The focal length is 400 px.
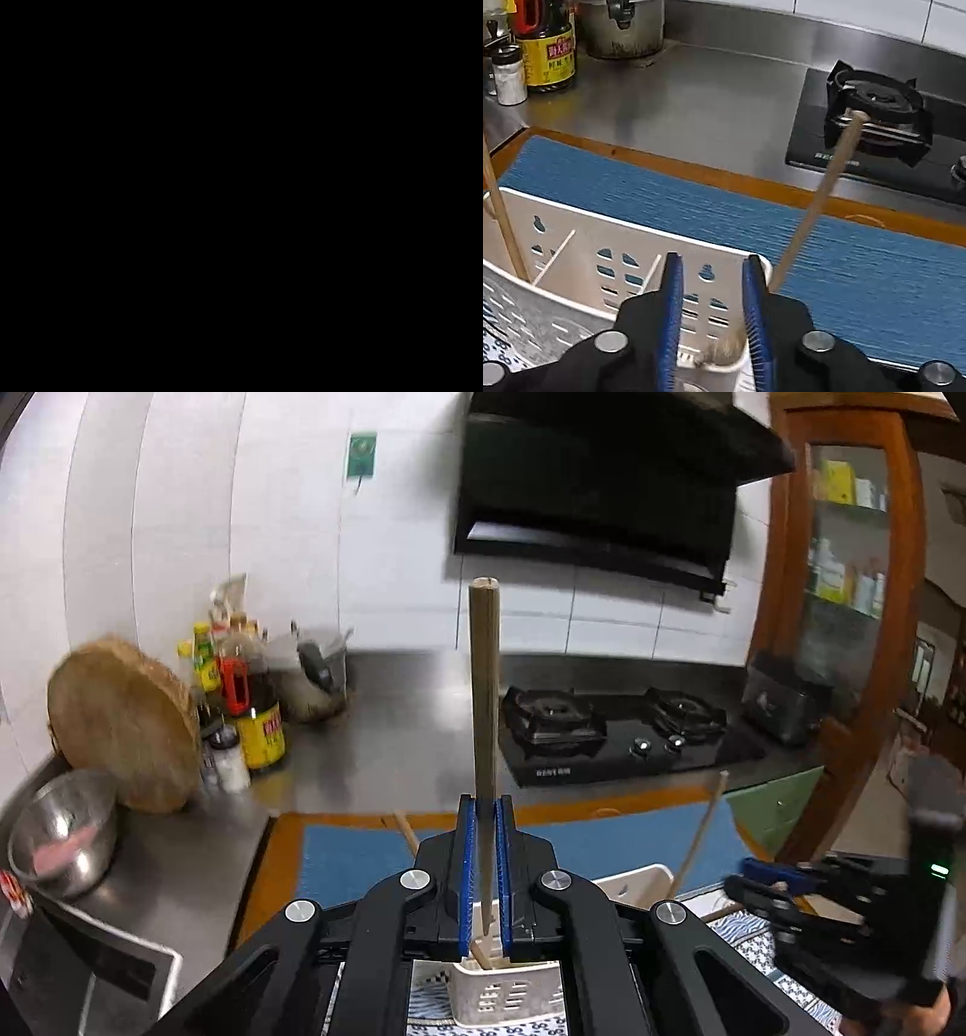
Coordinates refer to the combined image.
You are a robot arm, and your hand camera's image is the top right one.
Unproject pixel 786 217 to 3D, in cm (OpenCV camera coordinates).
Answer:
(6.9, 2.4, 44.8)

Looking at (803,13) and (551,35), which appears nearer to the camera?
(551,35)

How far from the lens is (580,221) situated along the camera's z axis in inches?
9.70

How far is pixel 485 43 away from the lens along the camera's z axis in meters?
0.605

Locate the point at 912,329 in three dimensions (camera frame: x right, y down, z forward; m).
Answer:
(0.182, 0.132, 0.345)

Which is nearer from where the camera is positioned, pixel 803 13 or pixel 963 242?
pixel 963 242

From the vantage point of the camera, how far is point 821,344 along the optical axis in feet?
0.263

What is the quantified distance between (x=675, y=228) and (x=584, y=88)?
1.515 ft

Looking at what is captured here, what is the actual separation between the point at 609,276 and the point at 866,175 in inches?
17.64

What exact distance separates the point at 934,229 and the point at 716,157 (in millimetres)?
328

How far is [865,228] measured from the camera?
43.3 centimetres

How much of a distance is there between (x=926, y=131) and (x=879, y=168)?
153 mm

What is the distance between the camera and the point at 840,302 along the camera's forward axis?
0.371 m

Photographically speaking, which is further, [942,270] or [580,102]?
[580,102]

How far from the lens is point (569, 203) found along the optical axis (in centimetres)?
44.8

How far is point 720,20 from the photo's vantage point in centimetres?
93.5

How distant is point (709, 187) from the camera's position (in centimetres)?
48.1
